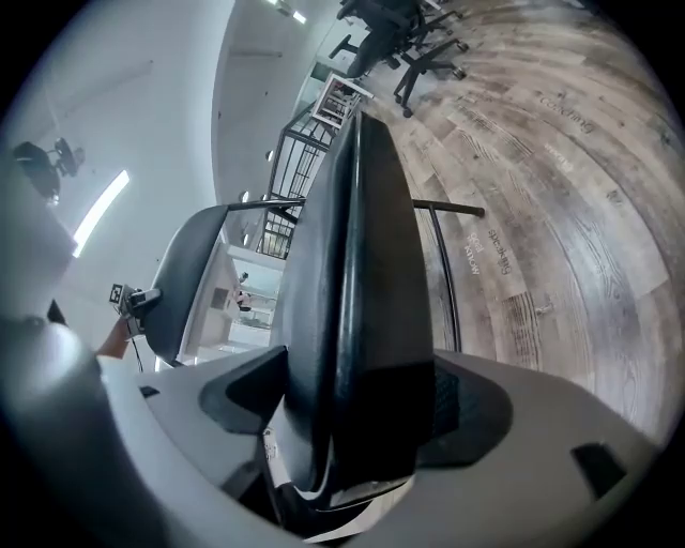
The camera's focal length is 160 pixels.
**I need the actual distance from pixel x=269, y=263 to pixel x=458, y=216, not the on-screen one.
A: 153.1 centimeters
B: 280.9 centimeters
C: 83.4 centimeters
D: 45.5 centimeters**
C

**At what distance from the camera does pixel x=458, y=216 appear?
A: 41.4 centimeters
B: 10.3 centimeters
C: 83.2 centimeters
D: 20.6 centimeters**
A

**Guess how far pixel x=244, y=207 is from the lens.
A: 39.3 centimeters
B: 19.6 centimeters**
A

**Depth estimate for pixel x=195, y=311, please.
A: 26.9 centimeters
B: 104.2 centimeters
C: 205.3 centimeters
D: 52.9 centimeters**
D

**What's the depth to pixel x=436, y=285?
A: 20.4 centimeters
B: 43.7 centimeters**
B

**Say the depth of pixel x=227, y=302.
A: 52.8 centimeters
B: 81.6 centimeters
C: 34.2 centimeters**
B

